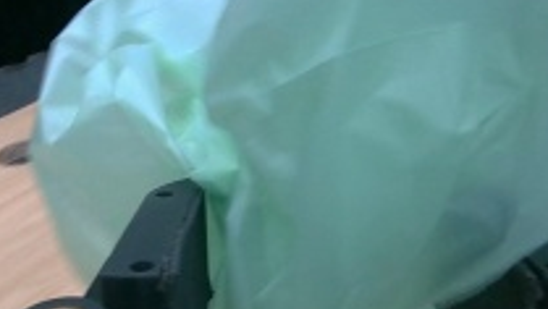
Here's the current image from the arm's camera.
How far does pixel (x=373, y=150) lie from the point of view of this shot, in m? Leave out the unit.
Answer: 0.083
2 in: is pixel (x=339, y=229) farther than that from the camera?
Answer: yes
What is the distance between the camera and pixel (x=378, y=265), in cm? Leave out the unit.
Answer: 8.9
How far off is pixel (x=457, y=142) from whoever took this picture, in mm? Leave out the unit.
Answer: 80
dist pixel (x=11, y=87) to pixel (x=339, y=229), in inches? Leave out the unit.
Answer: 96.4
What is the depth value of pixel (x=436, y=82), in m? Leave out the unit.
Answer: 0.079
